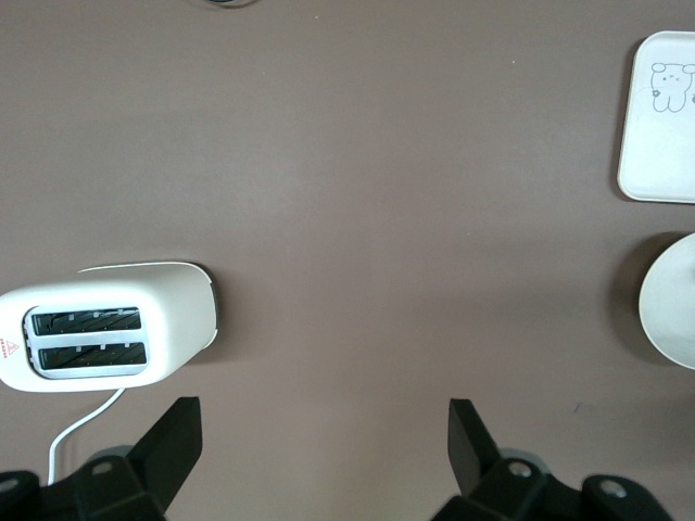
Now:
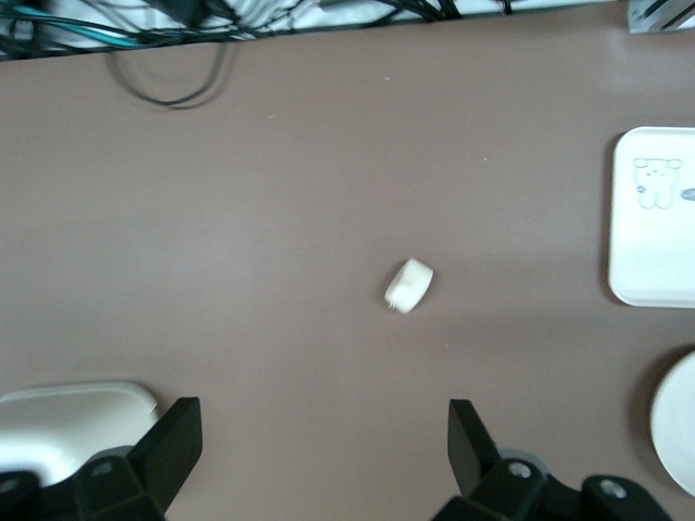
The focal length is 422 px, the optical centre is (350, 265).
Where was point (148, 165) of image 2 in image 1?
[202, 62]
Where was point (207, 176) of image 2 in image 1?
[257, 73]
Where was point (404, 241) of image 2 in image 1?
[435, 138]
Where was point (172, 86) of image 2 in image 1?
out of view
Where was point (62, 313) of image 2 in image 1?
[128, 198]
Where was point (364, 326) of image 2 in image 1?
[396, 214]
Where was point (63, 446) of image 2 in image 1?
[153, 292]
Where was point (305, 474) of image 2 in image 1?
[342, 342]
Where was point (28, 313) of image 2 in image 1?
[98, 198]
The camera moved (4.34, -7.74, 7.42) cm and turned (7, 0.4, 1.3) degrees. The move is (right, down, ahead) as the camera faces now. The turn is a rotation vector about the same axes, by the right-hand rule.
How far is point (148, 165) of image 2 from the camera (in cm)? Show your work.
Same point in image 1: (202, 62)
Lens distortion: small
Without the rotation = (202, 62) rotated by (-7, -0.4, -1.3) degrees = (202, 125)
Shift in x = 202 − 148 = 54 px
Pixels from centre = 202 − 350 = -148 px
Depth = (focal length × move right − pixels from centre × move ahead) ÷ shift = (422 × 4.34 − (-148) × 7.42) ÷ 54 = (1831.48 − (-1098.16)) ÷ 54 = 2929.64 ÷ 54 = 54.3 cm
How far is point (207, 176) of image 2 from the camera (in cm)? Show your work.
Same point in image 1: (257, 73)
Lens distortion: small
Without the rotation = (257, 73) rotated by (-7, -0.4, -1.3) degrees = (255, 134)
Shift in x = 255 − 207 = 48 px
Pixels from centre = 255 − 350 = -95 px
Depth = (focal length × move right − pixels from centre × move ahead) ÷ shift = (422 × 4.34 − (-95) × 7.42) ÷ 48 = (1831.48 − (-704.9)) ÷ 48 = 2536.38 ÷ 48 = 52.8 cm
